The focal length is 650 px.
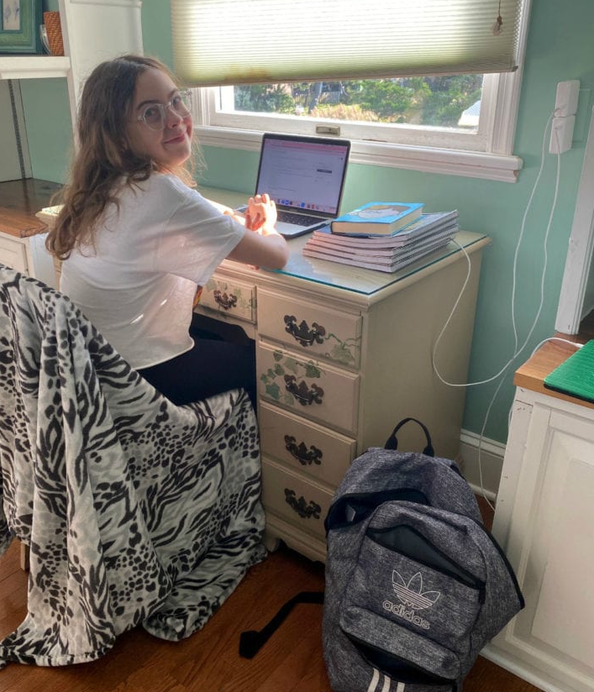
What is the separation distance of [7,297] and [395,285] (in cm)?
78

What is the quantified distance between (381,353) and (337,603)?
533 millimetres

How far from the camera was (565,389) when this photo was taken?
1118 mm

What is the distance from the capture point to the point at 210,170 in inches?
90.1

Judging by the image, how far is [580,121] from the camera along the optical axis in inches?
59.9

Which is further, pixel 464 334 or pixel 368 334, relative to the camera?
pixel 464 334

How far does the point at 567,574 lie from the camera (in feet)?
4.08

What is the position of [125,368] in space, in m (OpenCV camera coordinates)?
(-0.34, 0.04, 1.29)

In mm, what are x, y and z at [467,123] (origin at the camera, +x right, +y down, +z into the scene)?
(459, -601, 1753)

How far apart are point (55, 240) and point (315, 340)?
63 centimetres

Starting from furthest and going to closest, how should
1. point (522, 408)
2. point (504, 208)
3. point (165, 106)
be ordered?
point (504, 208) > point (165, 106) > point (522, 408)

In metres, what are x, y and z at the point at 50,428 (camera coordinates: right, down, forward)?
(-0.48, 0.16, 1.25)

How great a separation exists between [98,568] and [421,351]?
0.89 meters

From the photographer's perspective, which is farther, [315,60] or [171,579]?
[315,60]

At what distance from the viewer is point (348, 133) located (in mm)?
1950

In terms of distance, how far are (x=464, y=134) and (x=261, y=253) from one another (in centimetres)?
72

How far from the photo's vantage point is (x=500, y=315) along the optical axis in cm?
180

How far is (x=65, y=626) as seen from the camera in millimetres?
1443

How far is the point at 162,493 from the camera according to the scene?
4.99ft

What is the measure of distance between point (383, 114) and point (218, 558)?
1.34 m

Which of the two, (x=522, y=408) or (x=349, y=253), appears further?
(x=349, y=253)

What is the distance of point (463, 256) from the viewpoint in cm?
163

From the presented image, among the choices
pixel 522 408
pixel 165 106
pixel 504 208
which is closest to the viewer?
pixel 522 408
